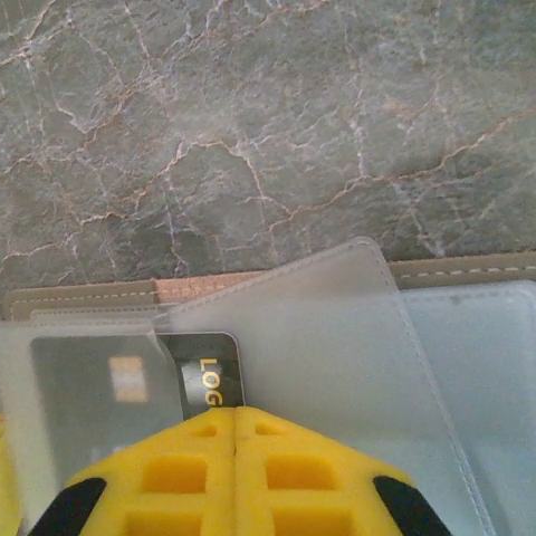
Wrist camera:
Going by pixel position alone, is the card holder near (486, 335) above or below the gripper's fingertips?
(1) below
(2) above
2
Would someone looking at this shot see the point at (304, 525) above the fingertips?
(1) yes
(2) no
2
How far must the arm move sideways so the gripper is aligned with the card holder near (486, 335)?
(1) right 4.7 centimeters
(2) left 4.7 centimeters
1
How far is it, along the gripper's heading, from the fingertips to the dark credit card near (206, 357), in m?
0.014 meters
